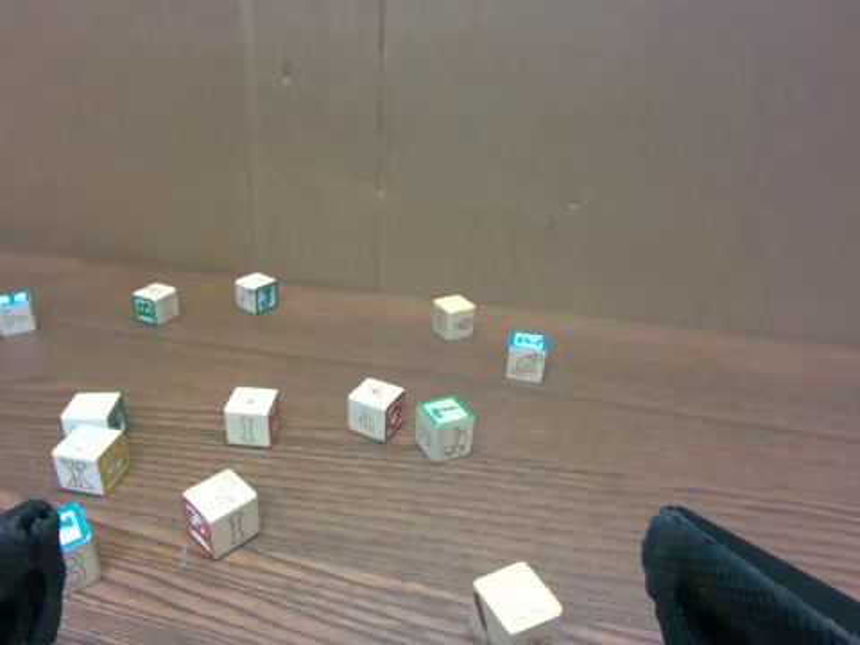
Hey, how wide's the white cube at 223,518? 40 millimeters
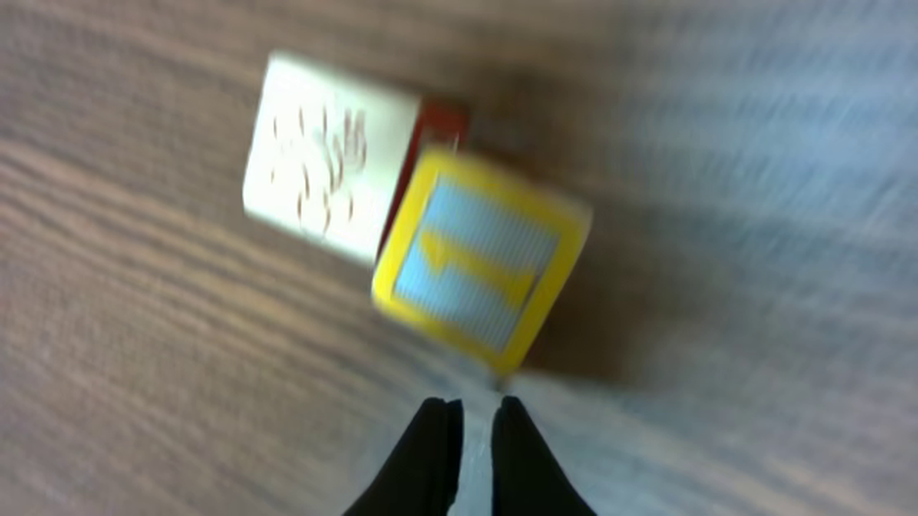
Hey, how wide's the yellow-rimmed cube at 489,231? 29 millimeters
